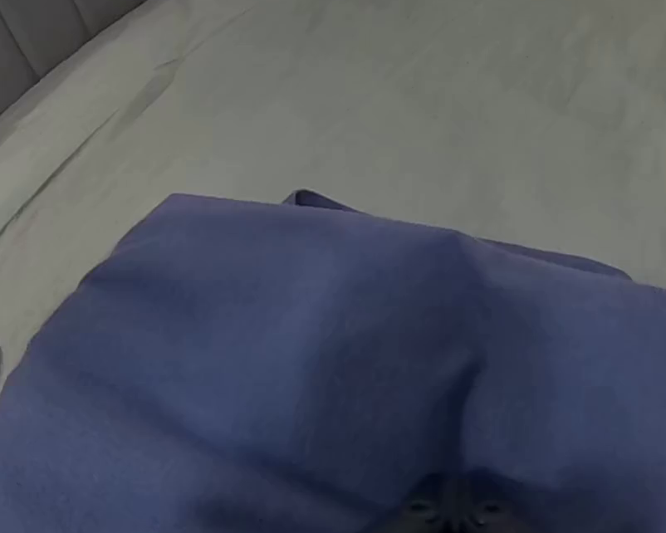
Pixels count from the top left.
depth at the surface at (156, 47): 0.51 m.
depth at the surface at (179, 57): 0.44 m.
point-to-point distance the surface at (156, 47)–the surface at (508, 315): 0.55 m.
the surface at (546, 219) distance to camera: 0.16 m.
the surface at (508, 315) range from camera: 0.11 m.
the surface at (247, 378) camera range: 0.12 m.
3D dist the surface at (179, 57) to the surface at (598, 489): 0.49 m.
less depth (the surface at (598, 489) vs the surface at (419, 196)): The surface at (598, 489).
